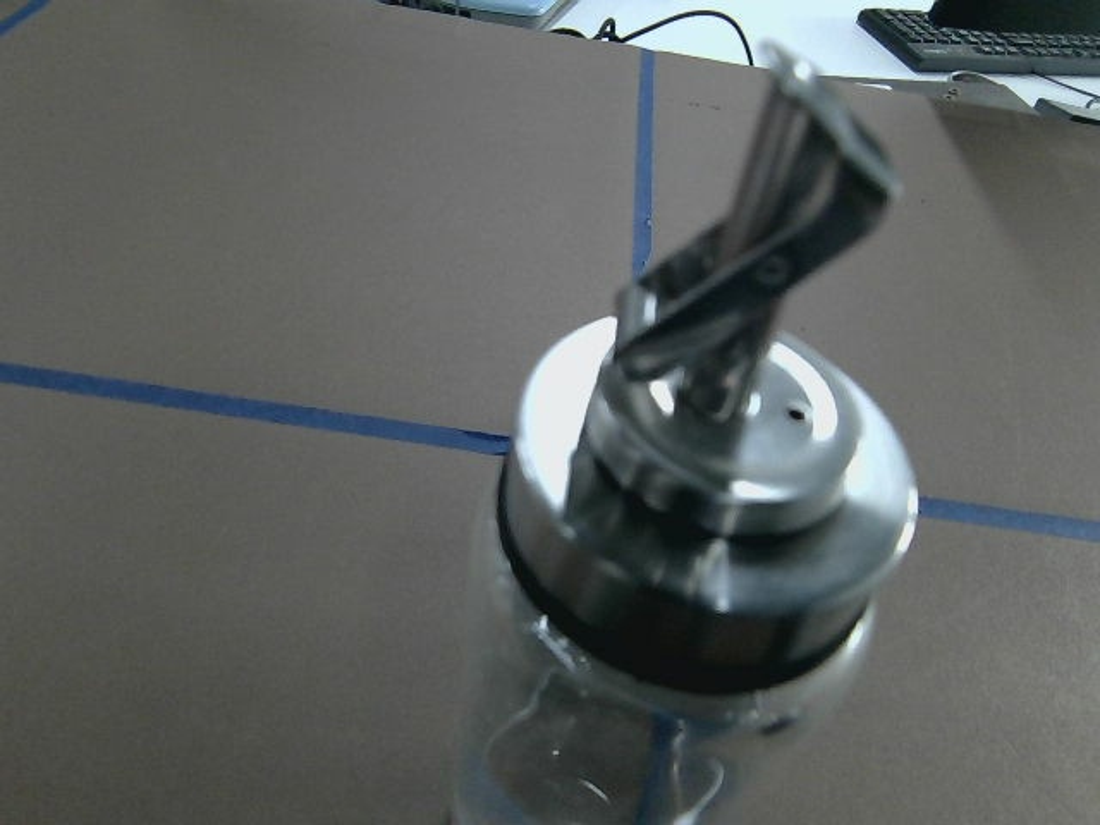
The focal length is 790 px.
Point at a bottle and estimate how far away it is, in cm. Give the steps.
Location: (696, 519)
Edge pixels: (520, 402), (907, 540)
Size in the image = √((907 - 520)² + (540 - 402)²) = 411 px
Actual size ≈ 5.4 cm
Depth = focal length · actual size / size in the image = 790 · 5.4 / 411 = 10.4 cm
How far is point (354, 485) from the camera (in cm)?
28.8
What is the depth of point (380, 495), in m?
0.29
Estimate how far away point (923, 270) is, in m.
0.43
